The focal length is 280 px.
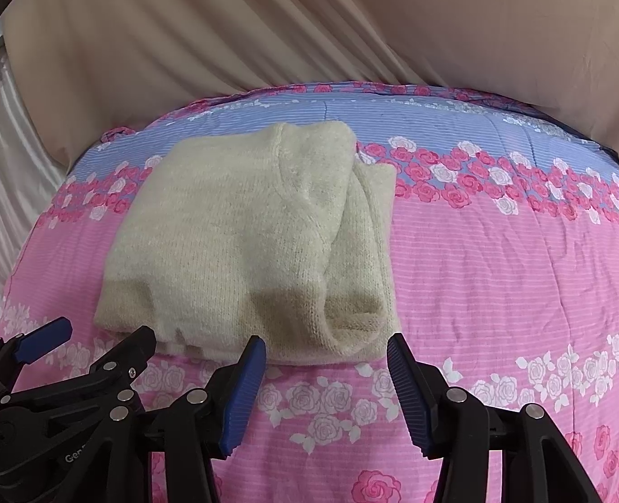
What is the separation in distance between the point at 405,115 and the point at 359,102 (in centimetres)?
7.9

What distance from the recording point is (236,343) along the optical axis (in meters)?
0.175

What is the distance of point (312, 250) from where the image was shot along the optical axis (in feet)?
0.577

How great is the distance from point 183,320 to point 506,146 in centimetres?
47.9

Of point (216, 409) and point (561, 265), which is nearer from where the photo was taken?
point (216, 409)

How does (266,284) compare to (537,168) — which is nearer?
(266,284)

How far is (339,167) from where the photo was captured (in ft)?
0.759

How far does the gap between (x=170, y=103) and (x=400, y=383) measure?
26.82 inches

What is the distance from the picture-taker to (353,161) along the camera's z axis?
9.66 inches

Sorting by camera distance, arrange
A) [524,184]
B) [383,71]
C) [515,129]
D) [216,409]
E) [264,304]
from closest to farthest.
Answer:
[216,409], [264,304], [524,184], [515,129], [383,71]

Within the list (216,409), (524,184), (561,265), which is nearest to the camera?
(216,409)

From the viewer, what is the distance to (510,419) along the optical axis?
0.057 meters

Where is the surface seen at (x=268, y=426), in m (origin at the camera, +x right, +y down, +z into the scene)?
(-0.033, 0.131, 0.181)

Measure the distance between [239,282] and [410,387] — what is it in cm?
13.5

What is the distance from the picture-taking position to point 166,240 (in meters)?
0.196

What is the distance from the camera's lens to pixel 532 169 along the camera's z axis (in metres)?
0.313

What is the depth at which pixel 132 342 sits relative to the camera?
0.392 feet

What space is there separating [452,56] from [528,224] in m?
0.317

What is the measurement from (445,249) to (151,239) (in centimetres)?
26.5

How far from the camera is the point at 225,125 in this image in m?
0.420

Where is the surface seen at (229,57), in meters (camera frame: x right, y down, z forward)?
(-0.160, -0.379, 0.431)

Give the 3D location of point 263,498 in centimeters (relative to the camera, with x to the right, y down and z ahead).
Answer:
(-3.8, 18.3, 14.6)
